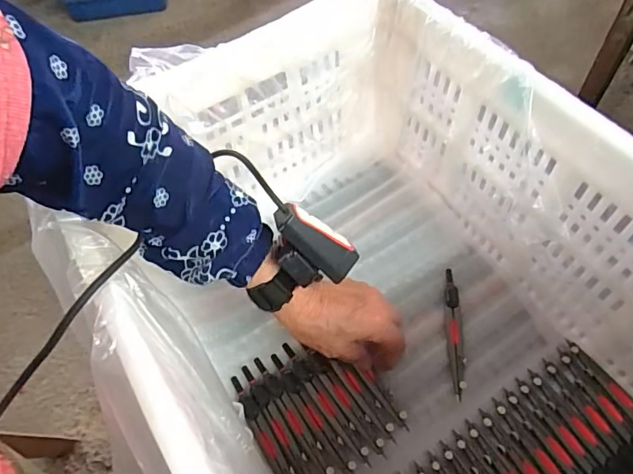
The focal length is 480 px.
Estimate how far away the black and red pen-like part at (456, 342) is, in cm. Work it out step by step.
Opposite edges: (450, 268), (458, 400)
Real size ≈ 13.0 cm
Size in the image = √((458 - 450)² + (400 - 268)²) = 132 px
Depth = focal length × real size / size in the image = 480 × 13.0 / 132 = 47.3 cm
